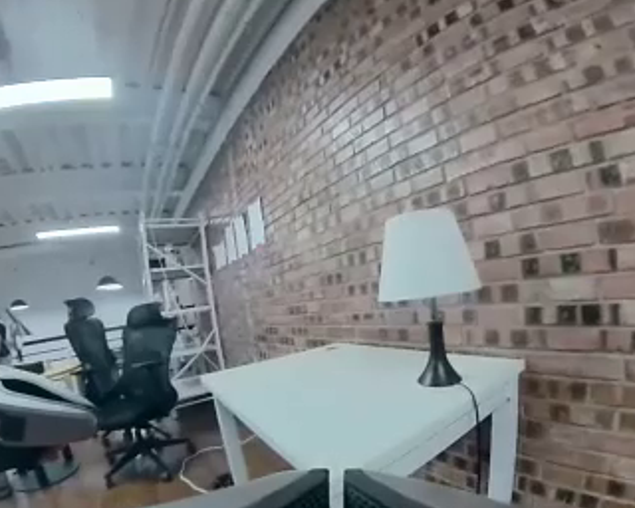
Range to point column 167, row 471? 1.415 m from the camera.
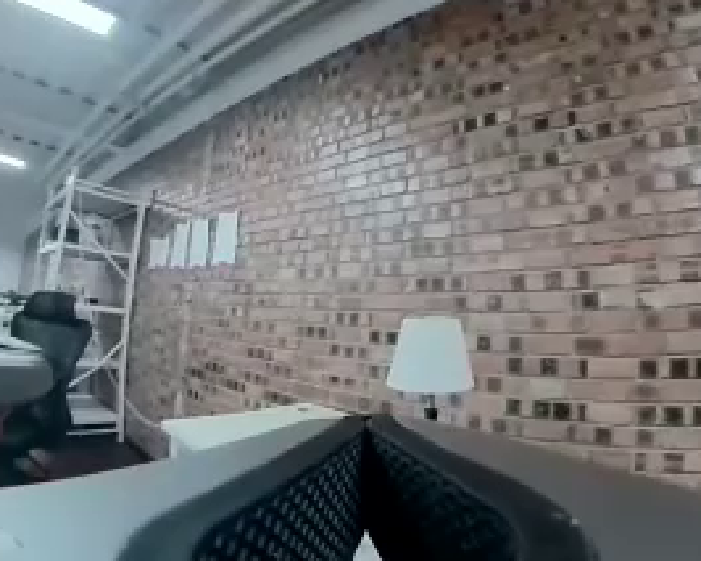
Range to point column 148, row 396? 2.566 m from the camera.
